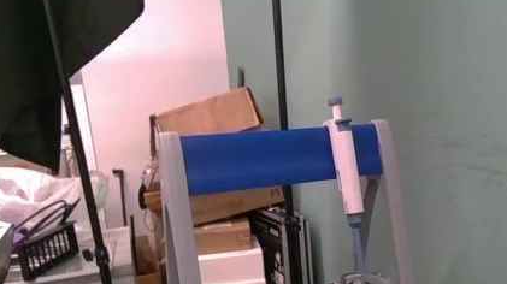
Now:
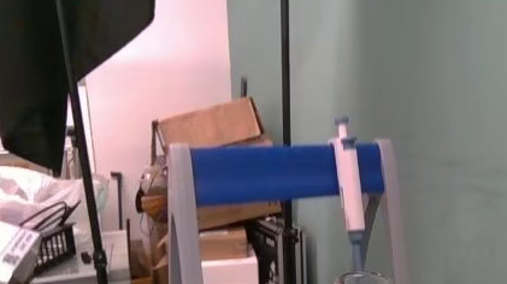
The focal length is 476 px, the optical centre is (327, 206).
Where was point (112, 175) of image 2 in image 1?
[114, 172]
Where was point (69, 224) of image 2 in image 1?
[70, 222]
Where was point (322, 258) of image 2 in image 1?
[326, 246]
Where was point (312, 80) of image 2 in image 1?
[309, 66]
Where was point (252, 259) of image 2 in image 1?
[256, 250]
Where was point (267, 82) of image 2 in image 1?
[264, 71]
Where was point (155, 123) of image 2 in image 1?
[153, 117]
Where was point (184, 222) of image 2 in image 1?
[178, 212]
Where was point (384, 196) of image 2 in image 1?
[383, 177]
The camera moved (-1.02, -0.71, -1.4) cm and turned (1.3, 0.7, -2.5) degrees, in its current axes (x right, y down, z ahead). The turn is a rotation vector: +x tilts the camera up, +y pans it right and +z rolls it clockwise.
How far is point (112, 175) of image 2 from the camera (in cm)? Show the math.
In image 1: (114, 172)
Lens distortion: small
Corrected for the turn = (114, 172) rotated by (-1.3, -0.7, 2.5) degrees = (109, 173)
Disparity in x = 109 - 112 = -3 px, too small to triangulate
Depth ≈ 248.1 cm
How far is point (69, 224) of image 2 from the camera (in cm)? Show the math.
In image 1: (70, 222)
Lens distortion: small
Corrected for the turn = (70, 222) rotated by (-1.3, -0.7, 2.5) degrees = (62, 222)
Disparity in x = 62 - 69 = -7 px, too small to triangulate
Depth ≈ 121.0 cm
